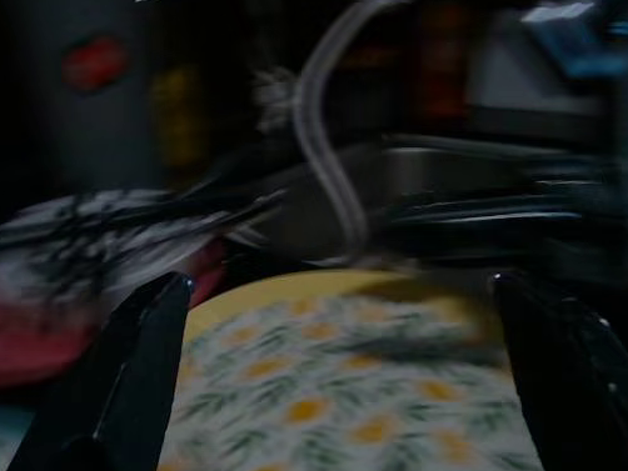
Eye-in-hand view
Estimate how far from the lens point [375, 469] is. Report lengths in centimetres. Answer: 20.2
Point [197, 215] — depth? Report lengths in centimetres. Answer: 35.9
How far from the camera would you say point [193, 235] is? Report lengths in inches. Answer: 13.6
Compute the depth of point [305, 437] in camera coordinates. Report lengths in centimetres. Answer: 21.9
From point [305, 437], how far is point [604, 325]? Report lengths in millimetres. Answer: 164
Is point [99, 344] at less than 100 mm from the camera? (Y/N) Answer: Y
